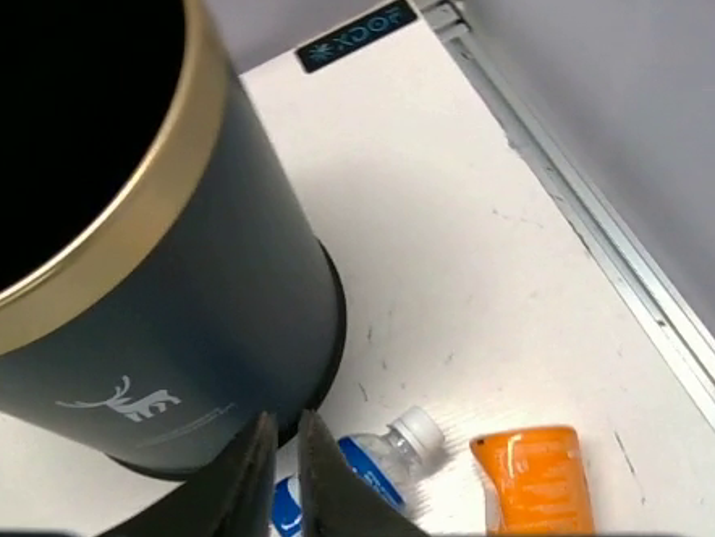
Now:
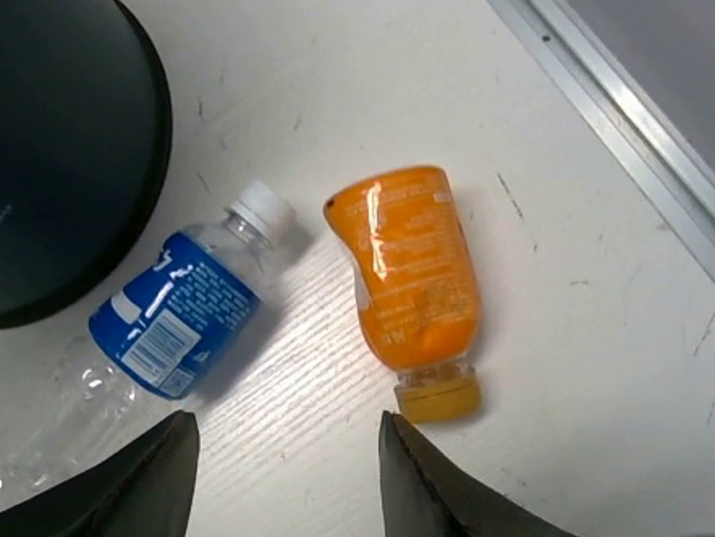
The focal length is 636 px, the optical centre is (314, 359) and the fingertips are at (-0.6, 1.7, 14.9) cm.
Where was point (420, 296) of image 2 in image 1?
[549, 532]
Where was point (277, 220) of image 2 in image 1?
[431, 443]
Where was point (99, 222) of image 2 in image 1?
[281, 413]
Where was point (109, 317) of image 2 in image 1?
[285, 499]
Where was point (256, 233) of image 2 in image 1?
[411, 449]
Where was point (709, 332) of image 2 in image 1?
out of view
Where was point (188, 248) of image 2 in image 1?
[359, 456]
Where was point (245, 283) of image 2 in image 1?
[397, 491]
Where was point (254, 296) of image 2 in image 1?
[402, 501]
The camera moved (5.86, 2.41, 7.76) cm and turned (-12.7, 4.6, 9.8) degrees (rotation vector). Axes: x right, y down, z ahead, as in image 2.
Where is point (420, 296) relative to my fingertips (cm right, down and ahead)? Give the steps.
Same point in image 1: (549, 532)
Lens distortion: small
With the camera's turn undone = (549, 532) rotated by (12.7, -4.6, -9.8) degrees = (500, 349)
Parallax in x = 500 - 420 = 80 px
Pixels from centre = 500 - 314 = 186 px
Depth = (focal length * move right - pixels from centre * move ahead) / parallax = (636 * 5.86 - 186 * 7.76) / 80 = (3726.96 - 1443.36) / 80 = 2283.6 / 80 = 28.5 cm
Right of the camera = (x - centre x) * depth / focal length = (420 - 314) * 28.5 / 636 = 4.8 cm
Down from the camera = (y - centre y) * depth / focal length = (296 - 359) * 28.5 / 636 = -2.8 cm
From the fingertips = (right, down, depth) - fingertips = (4.8, -2.8, 28.5) - (-0.6, 1.7, 14.9) = (5.4, -4.5, 13.6) cm
Between the fingers? no
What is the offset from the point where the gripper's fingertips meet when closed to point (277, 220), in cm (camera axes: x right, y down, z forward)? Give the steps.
Same point in image 1: (431, 443)
Lens distortion: small
With the camera's turn undone = (431, 443) rotated by (12.7, -4.6, -9.8) degrees = (379, 285)
Parallax in x = 379 - 277 = 102 px
Pixels from centre = 379 - 314 = 65 px
Depth = (focal length * move right - pixels from centre * move ahead) / parallax = (636 * 5.86 - 65 * 7.76) / 102 = (3726.96 - 504.4) / 102 = 3222.56 / 102 = 31.6 cm
Right of the camera = (x - centre x) * depth / focal length = (277 - 314) * 31.6 / 636 = -1.8 cm
Down from the camera = (y - centre y) * depth / focal length = (220 - 359) * 31.6 / 636 = -6.9 cm
From the fingertips = (right, down, depth) - fingertips = (-1.8, -6.9, 31.6) - (-0.6, 1.7, 14.9) = (-1.2, -8.6, 16.7) cm
Between the fingers? no
